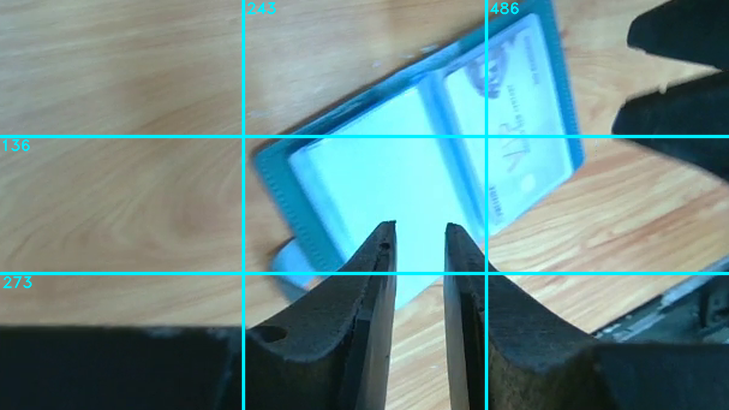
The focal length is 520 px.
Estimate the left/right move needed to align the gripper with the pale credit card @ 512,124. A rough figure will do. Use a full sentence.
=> The lateral shift required before the jaws line up with the pale credit card @ 512,124 is 4 cm right.
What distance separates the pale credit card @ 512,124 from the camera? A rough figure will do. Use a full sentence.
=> Looking through the camera, the pale credit card @ 512,124 is about 25 cm away.
